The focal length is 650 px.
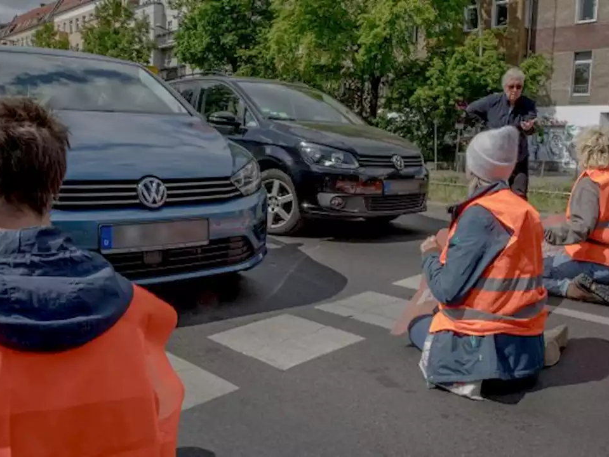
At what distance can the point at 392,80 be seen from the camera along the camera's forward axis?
30649 mm

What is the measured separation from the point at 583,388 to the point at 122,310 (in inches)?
115

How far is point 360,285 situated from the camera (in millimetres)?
5478

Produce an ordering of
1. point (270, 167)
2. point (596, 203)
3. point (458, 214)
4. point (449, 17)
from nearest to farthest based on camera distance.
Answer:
point (458, 214), point (596, 203), point (270, 167), point (449, 17)

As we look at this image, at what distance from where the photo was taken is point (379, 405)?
10.5ft

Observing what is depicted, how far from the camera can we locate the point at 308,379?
347cm

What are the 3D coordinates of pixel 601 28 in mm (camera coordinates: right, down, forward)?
(13992, -9387, 30408)

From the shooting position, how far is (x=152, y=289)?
4932 millimetres

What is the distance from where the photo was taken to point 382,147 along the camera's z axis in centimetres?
737

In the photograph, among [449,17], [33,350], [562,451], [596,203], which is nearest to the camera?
[33,350]

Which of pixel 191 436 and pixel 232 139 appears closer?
pixel 191 436

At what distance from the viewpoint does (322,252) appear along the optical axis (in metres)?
6.68

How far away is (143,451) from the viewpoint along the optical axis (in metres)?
1.36

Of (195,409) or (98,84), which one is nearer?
(195,409)

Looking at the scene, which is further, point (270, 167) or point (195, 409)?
point (270, 167)

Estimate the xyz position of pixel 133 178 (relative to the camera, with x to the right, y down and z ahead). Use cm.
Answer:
(-105, -31, 396)

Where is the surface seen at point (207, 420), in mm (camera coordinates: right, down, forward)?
(-446, 881, 2979)

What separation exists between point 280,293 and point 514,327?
88.9 inches

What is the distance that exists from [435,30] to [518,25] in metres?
5.83

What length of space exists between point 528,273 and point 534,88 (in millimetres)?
29865

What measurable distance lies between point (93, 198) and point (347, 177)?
12.0ft

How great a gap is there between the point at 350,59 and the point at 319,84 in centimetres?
172

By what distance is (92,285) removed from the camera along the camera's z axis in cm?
126
